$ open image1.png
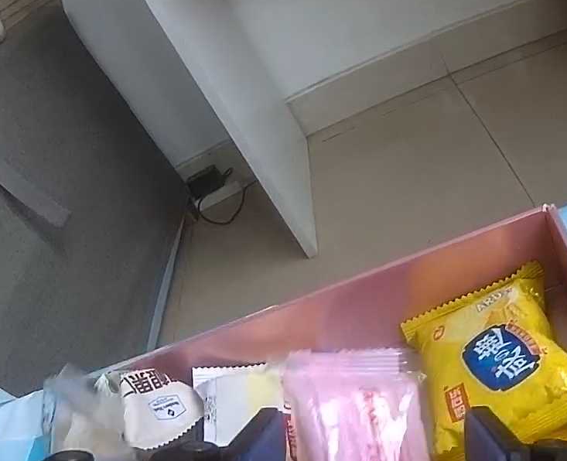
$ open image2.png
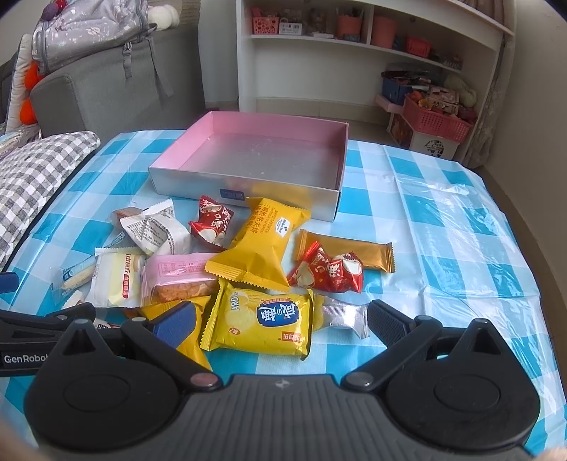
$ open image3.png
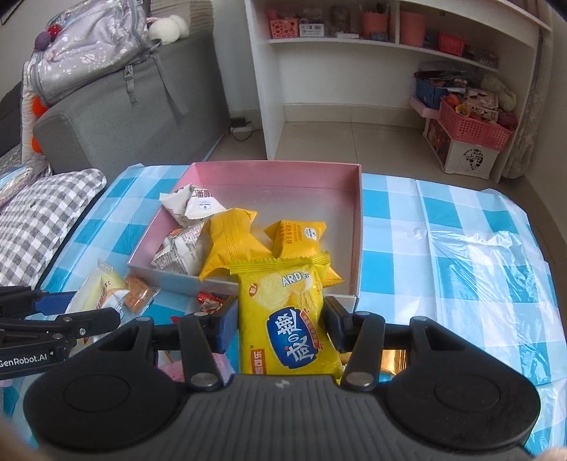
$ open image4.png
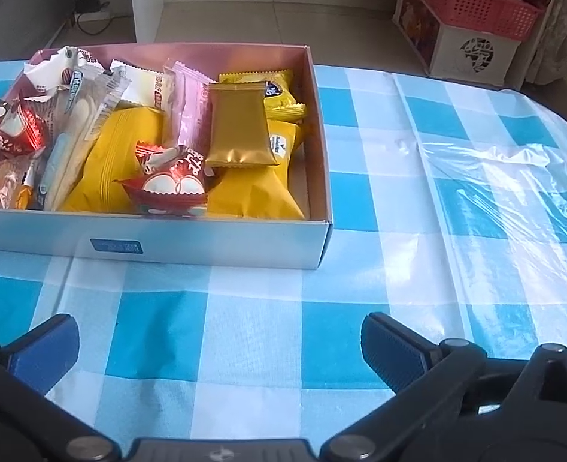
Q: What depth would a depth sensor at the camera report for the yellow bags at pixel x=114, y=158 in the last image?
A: 26.9 centimetres
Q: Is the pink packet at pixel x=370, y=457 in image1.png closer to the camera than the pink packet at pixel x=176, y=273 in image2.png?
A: yes
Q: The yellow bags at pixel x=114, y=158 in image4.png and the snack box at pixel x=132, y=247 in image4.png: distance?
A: 6.0 centimetres
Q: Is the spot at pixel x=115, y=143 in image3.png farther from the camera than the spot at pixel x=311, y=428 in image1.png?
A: yes
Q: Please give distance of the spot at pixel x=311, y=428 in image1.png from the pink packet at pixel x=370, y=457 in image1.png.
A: 2.1 centimetres
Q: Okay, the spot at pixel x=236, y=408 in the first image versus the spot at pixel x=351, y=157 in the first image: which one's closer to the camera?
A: the spot at pixel x=236, y=408 in the first image
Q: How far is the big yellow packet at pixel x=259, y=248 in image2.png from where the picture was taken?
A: 22.4 centimetres
